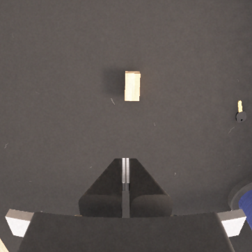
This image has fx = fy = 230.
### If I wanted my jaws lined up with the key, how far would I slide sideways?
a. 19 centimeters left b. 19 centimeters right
b.

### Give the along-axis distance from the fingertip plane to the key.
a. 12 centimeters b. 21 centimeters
b.

